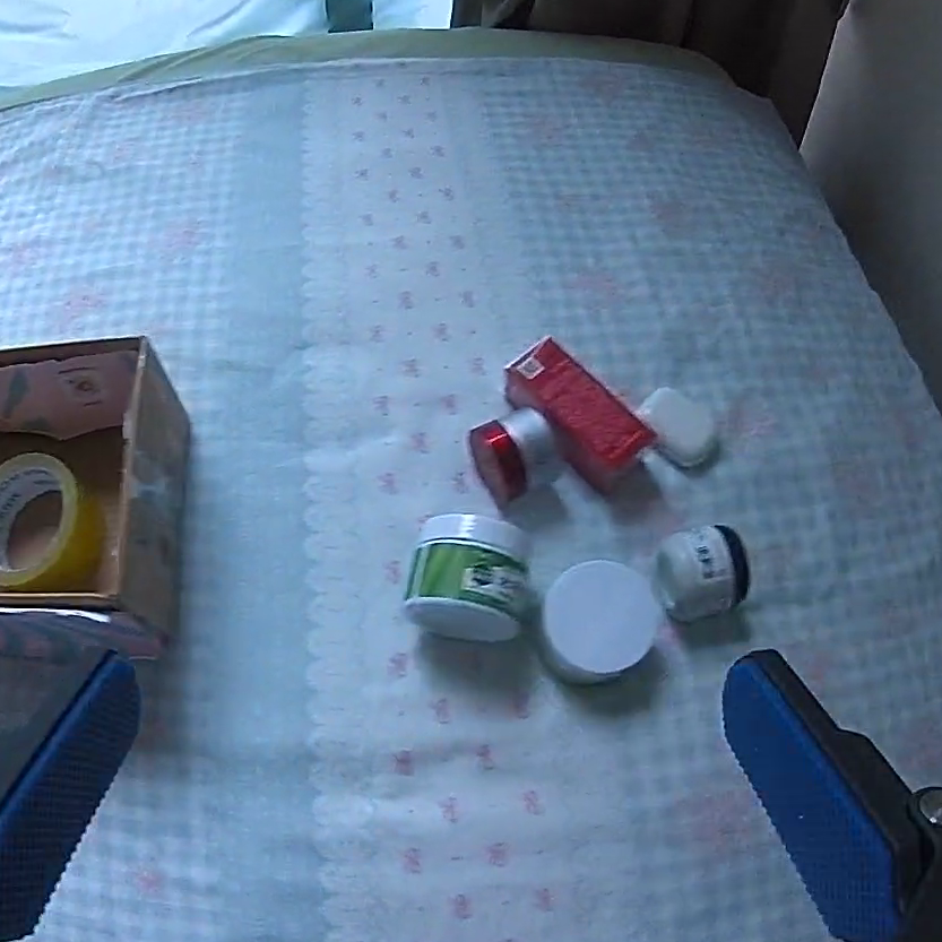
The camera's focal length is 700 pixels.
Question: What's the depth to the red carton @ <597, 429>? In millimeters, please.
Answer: I'd estimate 441 mm.

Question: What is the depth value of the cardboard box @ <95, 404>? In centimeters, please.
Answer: Close to 44 cm.

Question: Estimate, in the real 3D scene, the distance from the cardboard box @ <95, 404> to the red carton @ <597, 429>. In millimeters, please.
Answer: Estimated: 340 mm.

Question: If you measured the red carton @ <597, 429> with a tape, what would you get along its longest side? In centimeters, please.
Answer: My estimate is 10 cm.

